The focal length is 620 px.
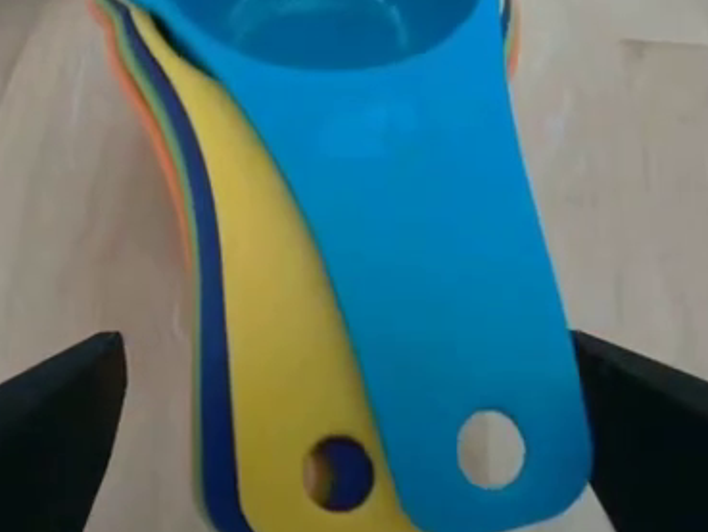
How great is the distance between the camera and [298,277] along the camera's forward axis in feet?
0.282

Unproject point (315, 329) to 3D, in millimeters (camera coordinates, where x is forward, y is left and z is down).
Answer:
(84, 5, 8)

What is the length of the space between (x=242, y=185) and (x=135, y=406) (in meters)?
0.070

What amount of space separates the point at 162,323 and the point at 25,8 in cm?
11.8

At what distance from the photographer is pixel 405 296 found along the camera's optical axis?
86mm

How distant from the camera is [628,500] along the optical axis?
0.093 m

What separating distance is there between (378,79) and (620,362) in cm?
5.5

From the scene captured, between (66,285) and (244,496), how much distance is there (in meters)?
0.091

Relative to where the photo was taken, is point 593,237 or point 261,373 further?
point 593,237

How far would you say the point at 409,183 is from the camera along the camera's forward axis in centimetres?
9.1

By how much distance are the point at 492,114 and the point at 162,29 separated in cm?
5.8

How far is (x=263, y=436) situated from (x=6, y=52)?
6.24 inches

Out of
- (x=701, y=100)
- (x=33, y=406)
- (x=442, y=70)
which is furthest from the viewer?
(x=701, y=100)

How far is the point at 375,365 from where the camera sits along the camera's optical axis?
83 mm

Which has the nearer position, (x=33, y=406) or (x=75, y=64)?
(x=33, y=406)

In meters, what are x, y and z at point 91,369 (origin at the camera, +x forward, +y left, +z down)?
(0.087, 0.038, 0.015)

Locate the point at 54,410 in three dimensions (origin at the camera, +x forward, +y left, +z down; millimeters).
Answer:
(77, 39, 19)

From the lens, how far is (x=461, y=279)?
0.286 ft

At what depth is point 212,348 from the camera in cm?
8.4

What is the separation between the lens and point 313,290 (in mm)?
86

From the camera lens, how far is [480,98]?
9.8cm

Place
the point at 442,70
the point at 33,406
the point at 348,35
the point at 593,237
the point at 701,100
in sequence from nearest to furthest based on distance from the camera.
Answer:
1. the point at 33,406
2. the point at 442,70
3. the point at 348,35
4. the point at 593,237
5. the point at 701,100

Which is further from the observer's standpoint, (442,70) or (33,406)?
(442,70)
